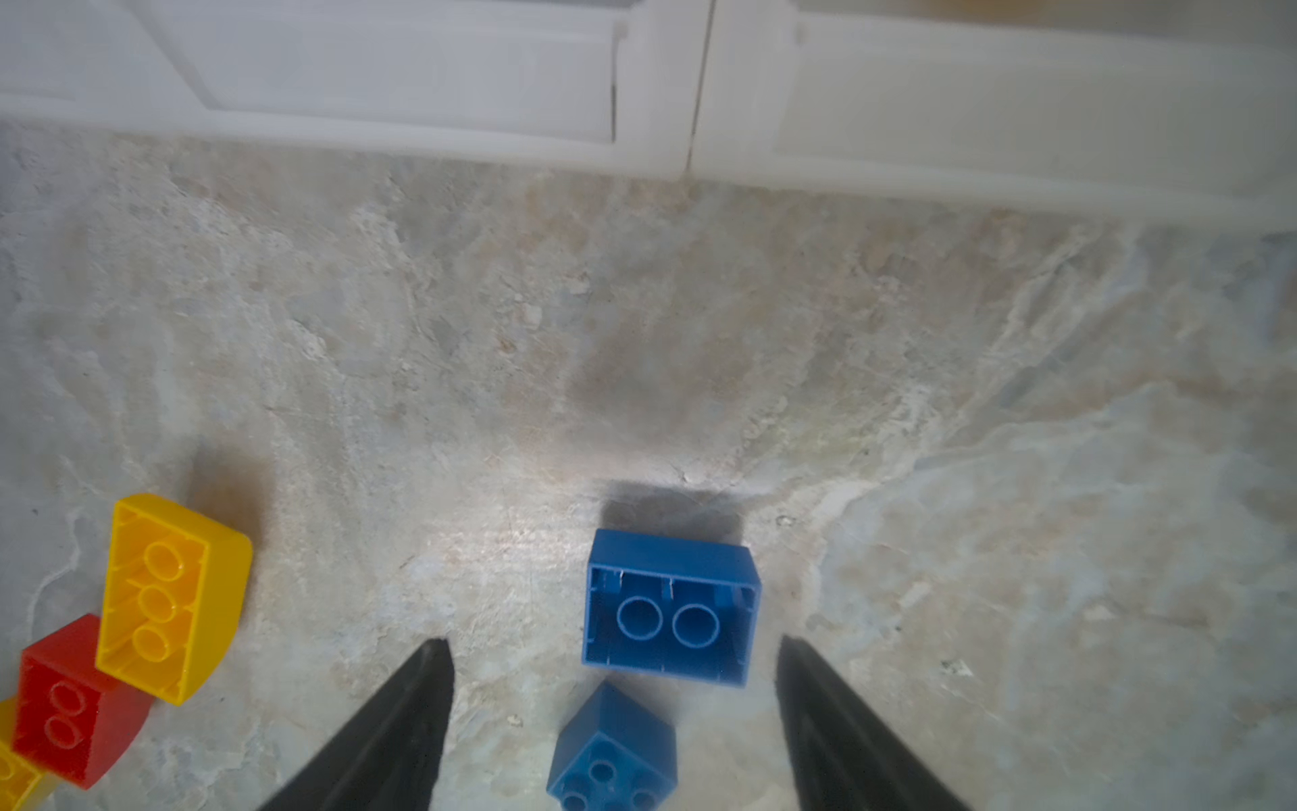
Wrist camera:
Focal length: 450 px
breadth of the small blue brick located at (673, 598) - 0.048 meters
